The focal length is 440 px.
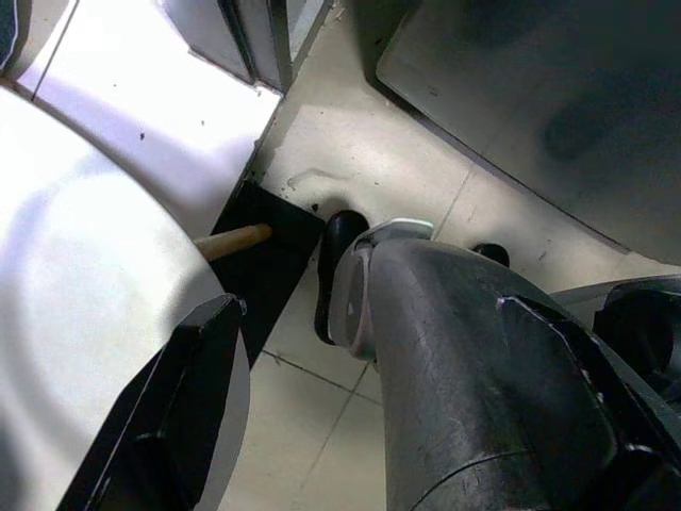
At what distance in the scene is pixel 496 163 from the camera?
0.62m

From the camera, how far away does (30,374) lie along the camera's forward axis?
0.21 metres

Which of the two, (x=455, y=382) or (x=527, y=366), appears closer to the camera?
(x=527, y=366)

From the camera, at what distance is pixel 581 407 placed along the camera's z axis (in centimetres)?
7.7

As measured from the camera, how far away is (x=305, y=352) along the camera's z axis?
705mm

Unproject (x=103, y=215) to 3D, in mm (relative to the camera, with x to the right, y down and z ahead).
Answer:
(-115, -19, 207)

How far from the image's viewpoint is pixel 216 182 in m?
0.59

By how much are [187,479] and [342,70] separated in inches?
23.23

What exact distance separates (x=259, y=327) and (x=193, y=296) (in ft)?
1.47

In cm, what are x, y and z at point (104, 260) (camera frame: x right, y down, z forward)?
(-11.7, 0.3, 21.0)

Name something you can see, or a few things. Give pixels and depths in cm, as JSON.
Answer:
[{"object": "tiled floor", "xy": [405, 170], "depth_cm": 63.6}]

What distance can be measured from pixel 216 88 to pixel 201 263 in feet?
1.43

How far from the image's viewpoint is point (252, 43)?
504mm

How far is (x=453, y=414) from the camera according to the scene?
123mm

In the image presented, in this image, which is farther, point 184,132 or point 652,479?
point 184,132

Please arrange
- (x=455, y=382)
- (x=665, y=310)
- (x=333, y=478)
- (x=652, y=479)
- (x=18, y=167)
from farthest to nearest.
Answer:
(x=333, y=478) → (x=665, y=310) → (x=18, y=167) → (x=455, y=382) → (x=652, y=479)

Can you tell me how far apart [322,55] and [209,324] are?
56.8 cm

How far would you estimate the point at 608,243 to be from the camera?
0.67 metres
